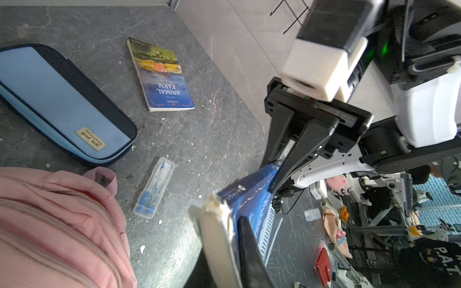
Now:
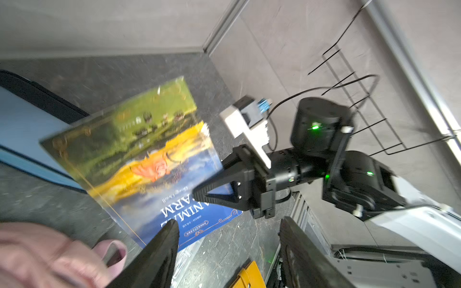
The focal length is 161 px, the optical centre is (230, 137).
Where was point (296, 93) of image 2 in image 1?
[262, 37]
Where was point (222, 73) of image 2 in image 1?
[191, 28]
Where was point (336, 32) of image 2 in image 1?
out of view
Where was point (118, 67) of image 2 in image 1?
[83, 17]
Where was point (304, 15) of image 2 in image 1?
out of view
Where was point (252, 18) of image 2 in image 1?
out of view
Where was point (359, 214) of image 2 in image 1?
moved
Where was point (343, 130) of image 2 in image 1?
moved
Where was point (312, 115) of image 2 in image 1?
moved
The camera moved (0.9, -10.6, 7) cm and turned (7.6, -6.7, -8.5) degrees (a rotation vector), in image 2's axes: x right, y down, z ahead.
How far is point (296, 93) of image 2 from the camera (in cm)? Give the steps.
In image 1: (262, 37)
Lens distortion: small, but non-square pixels can throw off triangulation
Estimated depth ~ 58.9 cm
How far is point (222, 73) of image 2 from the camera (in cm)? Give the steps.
In image 1: (191, 28)
Lens distortion: small, but non-square pixels can throw off triangulation
Estimated depth ~ 73.8 cm
